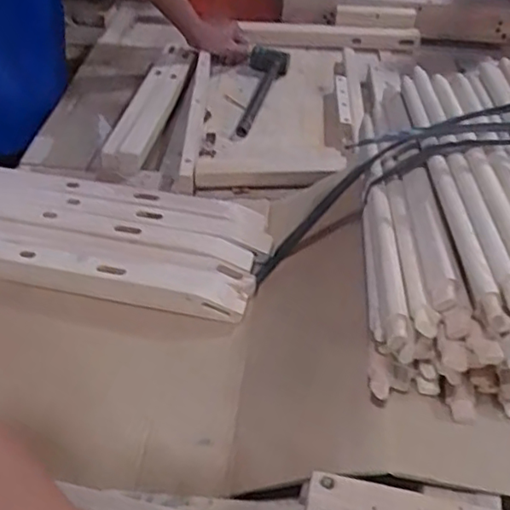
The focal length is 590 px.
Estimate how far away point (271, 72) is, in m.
1.129
